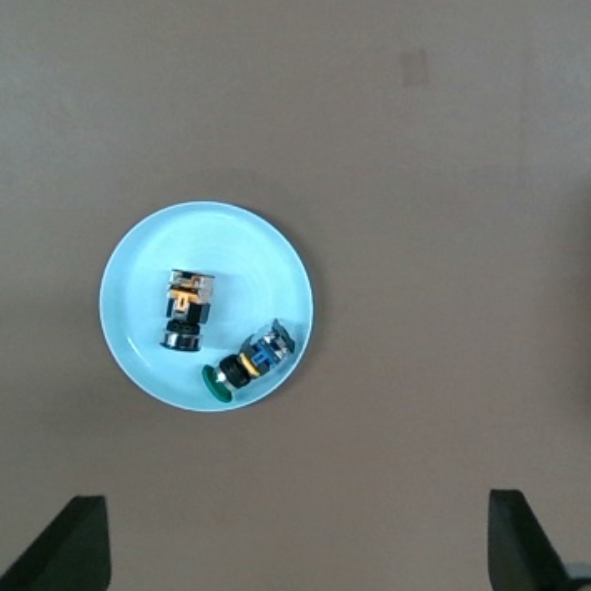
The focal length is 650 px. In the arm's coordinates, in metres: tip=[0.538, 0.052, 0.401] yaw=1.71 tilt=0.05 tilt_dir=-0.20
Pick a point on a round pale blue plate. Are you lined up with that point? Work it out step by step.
Round pale blue plate: pixel (222, 240)
Spot straight below the gripper: (339, 272)
Offset right in the image ~ -0.102 m
Offset up in the image ~ 0.030 m
Image right, in the arm's axes = (cos(yaw), sin(yaw)) = (cos(1.71), sin(1.71)) = (-0.139, 0.990)
Image up, in the arm's axes = (-sin(yaw), cos(yaw)) = (-0.990, -0.139)
Move = offset right * image right + offset up * image up = -0.102 * (-0.139, 0.990) + 0.030 * (-0.990, -0.139) = (-0.016, -0.105) m
Target = tip + move = (0.538, 0.052) + (-0.016, -0.105) = (0.522, -0.053) m
Length of the move = sqrt((-0.016)**2 + (-0.105)**2) = 0.106 m
Lined up (within 0.02 m)? 0.106 >= 0.02, so no
